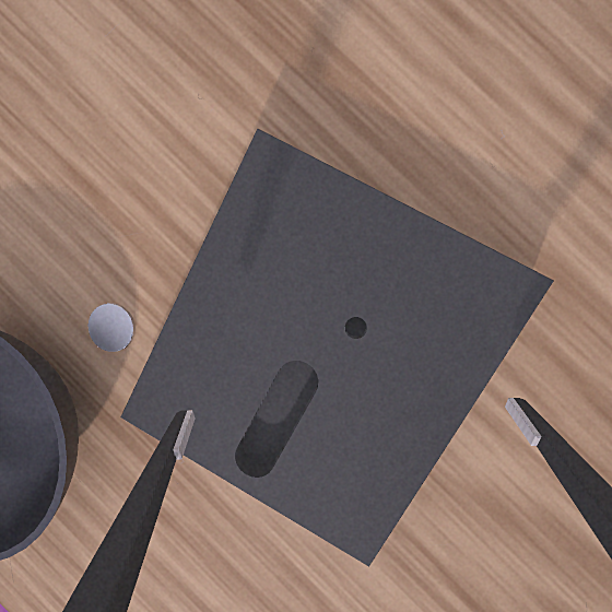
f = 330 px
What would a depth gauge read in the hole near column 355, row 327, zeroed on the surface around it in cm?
0.5
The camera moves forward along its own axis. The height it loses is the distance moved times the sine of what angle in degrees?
81
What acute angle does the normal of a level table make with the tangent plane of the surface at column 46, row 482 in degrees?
49
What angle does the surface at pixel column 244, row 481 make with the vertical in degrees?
89
